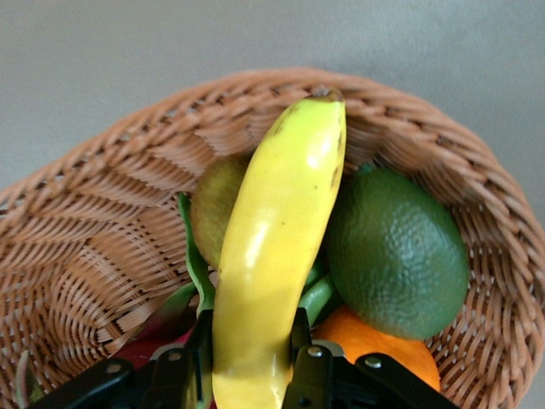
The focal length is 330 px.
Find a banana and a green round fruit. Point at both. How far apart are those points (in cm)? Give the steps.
Banana: at (288, 191), depth ≈ 12.0 cm
Green round fruit: at (396, 249), depth ≈ 14.5 cm
Difference in the image plane ≈ 5.5 cm
Depth difference = 14.5 - 12.0 = 2.5 cm
Straight-line distance = √(difference in the image plane² + depth difference²) = √(5.5² + 2.5²) = 6.0 cm
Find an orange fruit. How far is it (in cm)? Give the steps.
Position in the image: (343, 328)
Edges: (324, 322), (440, 377)
Size in pixels = √((440 - 324)² + (377 - 322)²) = 128 px
True size ≈ 7.0 cm
Depth = focal length · true size / size in pixels = 330 · 7.0 / 128 = 18.0 cm
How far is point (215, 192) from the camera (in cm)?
17.2
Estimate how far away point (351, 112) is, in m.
0.13
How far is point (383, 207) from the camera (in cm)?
15.0
